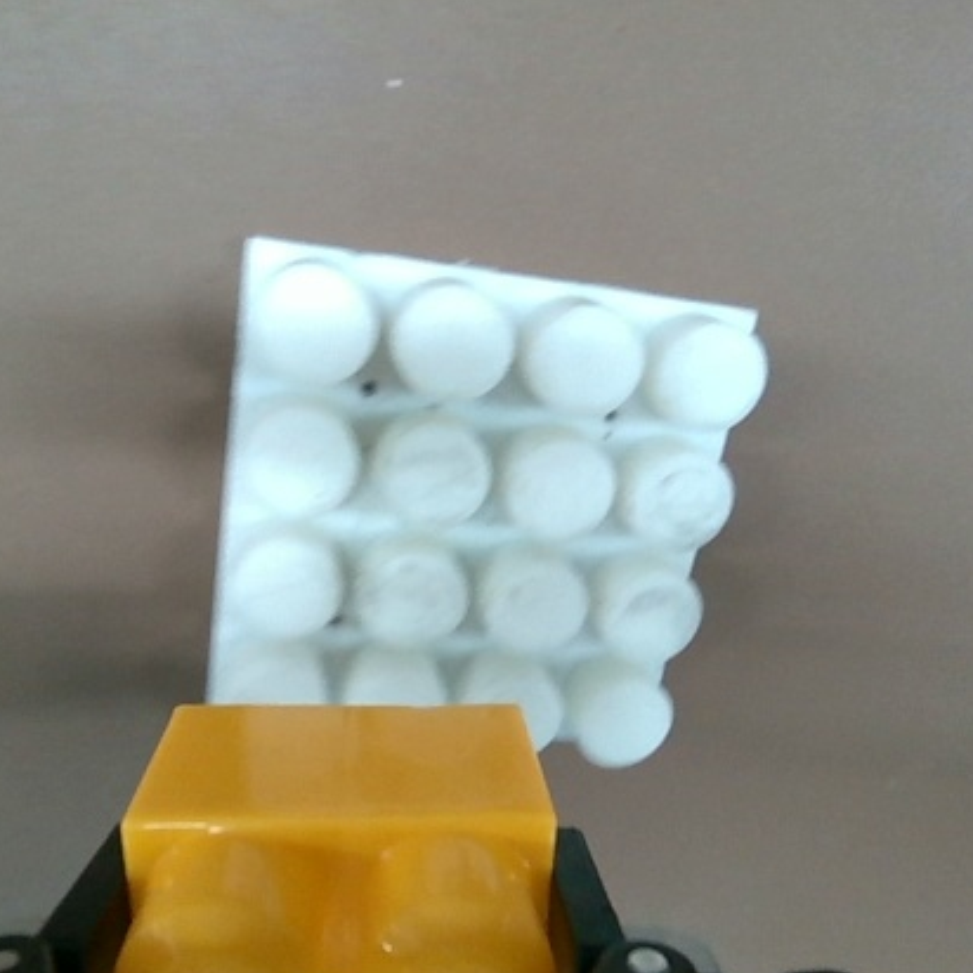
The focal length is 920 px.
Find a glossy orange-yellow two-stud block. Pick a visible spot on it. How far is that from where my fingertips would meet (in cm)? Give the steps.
Where the fingertips would meet: pixel (349, 866), depth ≈ 16.4 cm
Glossy orange-yellow two-stud block: pixel (322, 851), depth ≈ 12.6 cm
Forward = object depth - fingertip depth = 12.6 - 16.4 = -3.8 cm
Right of the fingertips ≈ -0.1 cm
Down from the fingertips ≈ -1.7 cm
Total distance = sqrt(forward^2 + right^2 + down^2) = sqrt((-3.8)^2 + (-0.1)^2 + (-1.7)^2) = 4.2 cm
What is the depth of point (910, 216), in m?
0.234
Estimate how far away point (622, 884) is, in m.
0.299
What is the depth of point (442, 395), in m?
0.214
